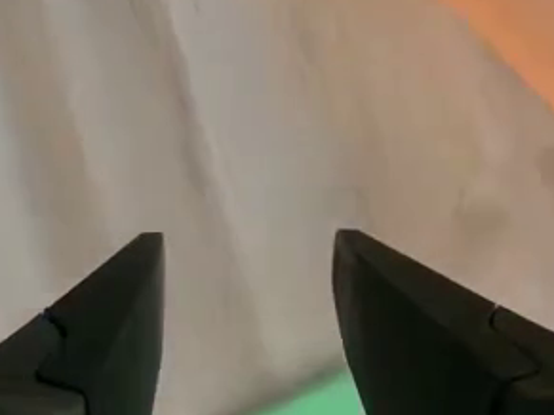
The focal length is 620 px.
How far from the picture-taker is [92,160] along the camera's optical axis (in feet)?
0.709

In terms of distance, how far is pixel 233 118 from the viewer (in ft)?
0.711

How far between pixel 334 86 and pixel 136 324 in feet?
0.502

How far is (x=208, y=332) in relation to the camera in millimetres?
214

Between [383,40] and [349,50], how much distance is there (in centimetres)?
1.2

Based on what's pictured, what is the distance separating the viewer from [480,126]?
21.6 cm

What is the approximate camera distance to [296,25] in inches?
8.58

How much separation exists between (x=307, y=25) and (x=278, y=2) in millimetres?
13

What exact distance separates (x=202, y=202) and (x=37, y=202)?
2.36 inches

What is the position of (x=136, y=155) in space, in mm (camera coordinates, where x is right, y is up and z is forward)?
(-50, 19, 216)

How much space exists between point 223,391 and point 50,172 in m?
0.097

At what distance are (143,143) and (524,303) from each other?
137 mm

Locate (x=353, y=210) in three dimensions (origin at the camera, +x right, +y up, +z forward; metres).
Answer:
(0.025, -0.001, 0.216)

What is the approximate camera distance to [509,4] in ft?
0.709

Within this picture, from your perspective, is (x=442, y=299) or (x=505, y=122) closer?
(x=442, y=299)

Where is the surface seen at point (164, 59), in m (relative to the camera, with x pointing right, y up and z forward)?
(-0.040, 0.053, 0.217)

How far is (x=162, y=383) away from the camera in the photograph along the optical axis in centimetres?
21.4

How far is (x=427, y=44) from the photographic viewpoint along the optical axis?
0.712ft

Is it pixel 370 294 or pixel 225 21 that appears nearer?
pixel 370 294

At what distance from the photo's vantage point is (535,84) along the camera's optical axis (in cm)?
21.6

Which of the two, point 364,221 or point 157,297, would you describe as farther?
point 364,221
